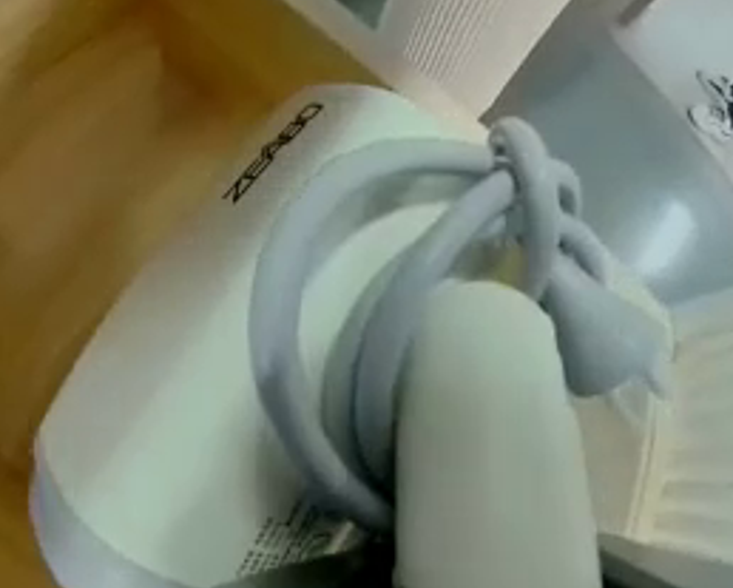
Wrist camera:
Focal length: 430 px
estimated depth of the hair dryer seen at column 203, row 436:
8.9cm
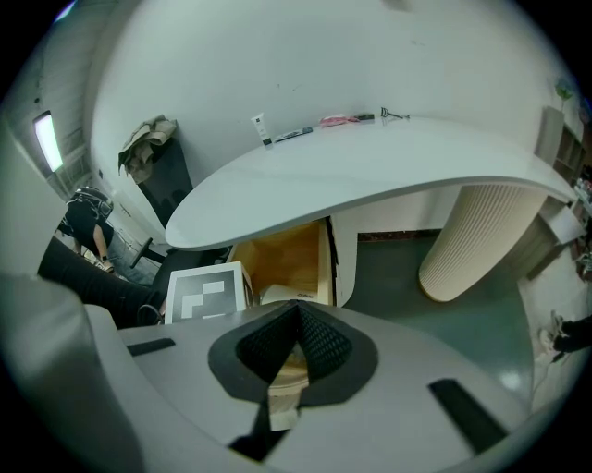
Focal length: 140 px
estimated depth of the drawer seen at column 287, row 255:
36.4cm
